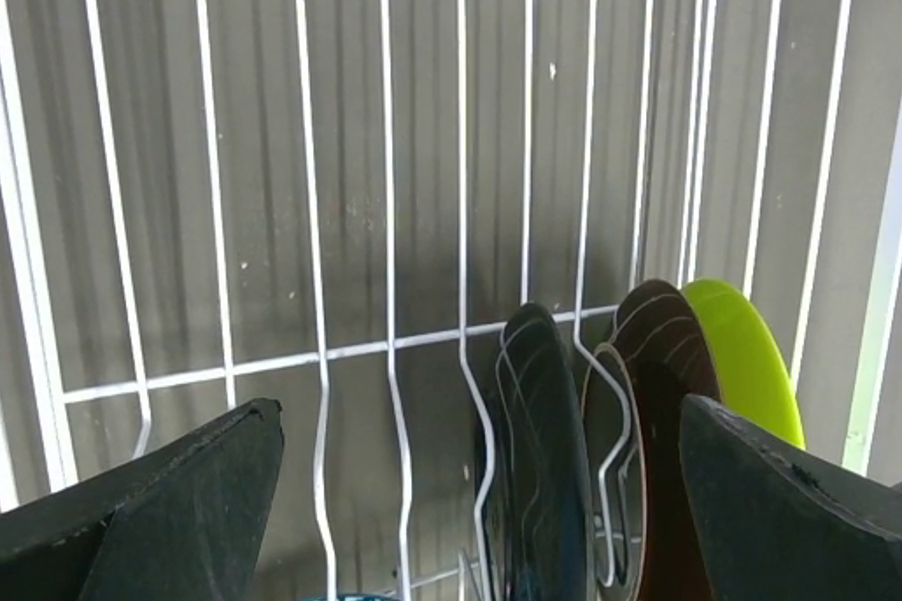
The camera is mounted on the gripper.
If I flick the lime-green plate at (750, 367) sideways toward whichever left-or-right border of the image is farthest, does it go left or right?
[A] right
[B] left
[B]
To centre the lime-green plate at (750, 367) in a zoomed-in view, which direction should the view window pan, left or right?
[A] left
[B] right
[B]
